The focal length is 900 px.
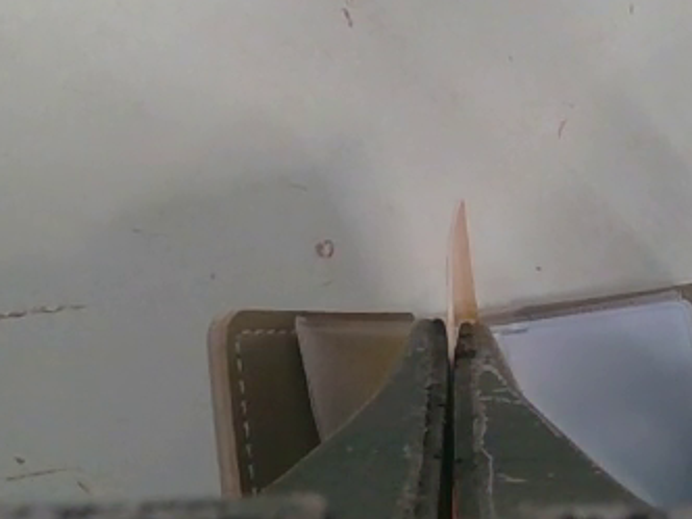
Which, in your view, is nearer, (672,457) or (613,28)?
(672,457)

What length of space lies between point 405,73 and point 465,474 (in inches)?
5.57

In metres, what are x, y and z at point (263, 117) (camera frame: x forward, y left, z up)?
(0.196, 0.017, 0.031)

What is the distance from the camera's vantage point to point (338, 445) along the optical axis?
0.311 feet

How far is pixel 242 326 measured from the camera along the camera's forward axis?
18.4cm

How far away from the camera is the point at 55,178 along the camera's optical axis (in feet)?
0.58

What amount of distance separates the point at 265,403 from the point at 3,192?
0.06 meters

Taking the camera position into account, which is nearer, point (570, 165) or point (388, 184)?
point (388, 184)

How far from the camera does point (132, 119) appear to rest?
7.31 inches

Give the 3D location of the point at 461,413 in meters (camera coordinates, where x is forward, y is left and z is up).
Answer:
(0.103, -0.013, -0.018)

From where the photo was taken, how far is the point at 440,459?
0.297 feet

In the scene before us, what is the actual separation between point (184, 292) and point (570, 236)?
95 mm

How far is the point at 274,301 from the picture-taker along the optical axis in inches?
7.39

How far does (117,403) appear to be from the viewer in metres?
0.17

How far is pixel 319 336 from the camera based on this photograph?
184 mm

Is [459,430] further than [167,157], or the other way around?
[167,157]

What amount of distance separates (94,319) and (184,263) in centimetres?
2.0

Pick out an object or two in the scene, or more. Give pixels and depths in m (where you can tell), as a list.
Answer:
- yellow-orange credit card [459,269]
- grey folding wallet [257,397]: 0.179 m
